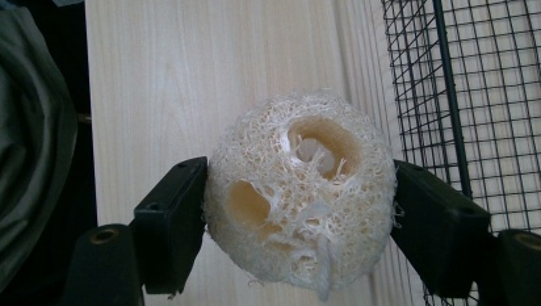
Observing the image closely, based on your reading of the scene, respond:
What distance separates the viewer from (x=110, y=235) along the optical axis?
64 mm

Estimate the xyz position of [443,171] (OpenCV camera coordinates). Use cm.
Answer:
(12.9, 1.4, 21.3)

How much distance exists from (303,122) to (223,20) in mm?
189

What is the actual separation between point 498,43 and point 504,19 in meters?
0.02

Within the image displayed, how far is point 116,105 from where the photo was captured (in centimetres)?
23.5

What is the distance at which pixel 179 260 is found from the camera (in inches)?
2.84

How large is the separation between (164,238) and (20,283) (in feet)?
1.21

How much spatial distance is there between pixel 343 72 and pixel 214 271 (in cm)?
18.4

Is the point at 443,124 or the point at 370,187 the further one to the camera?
the point at 443,124

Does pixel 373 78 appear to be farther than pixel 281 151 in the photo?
Yes

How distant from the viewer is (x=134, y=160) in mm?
230

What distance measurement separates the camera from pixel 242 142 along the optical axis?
3.30 inches

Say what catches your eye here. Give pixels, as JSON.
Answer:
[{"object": "black wire basket", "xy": [462, 96]}]

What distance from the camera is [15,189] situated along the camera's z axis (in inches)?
11.34

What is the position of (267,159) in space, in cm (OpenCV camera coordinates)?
(-0.1, 0.2, 8.1)

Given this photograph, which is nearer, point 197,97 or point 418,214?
point 418,214

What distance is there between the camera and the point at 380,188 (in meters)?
0.08

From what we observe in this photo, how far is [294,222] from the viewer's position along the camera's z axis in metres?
0.08
